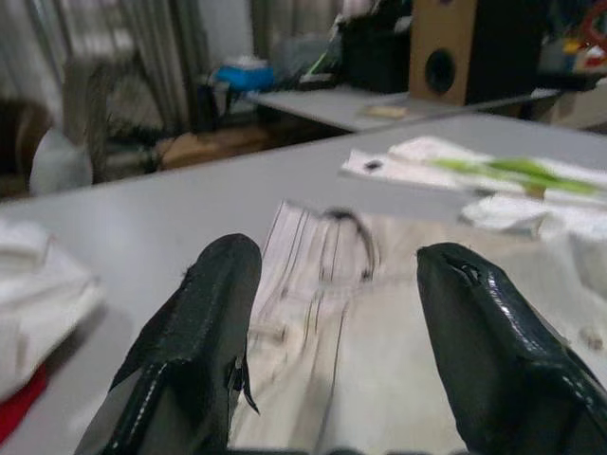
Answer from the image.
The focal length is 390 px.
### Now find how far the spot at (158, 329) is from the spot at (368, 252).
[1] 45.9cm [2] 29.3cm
2

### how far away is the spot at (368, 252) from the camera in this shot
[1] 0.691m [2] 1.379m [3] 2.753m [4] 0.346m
4

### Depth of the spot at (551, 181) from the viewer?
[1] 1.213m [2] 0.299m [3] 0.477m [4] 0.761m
3

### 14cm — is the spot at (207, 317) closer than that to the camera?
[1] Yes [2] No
1

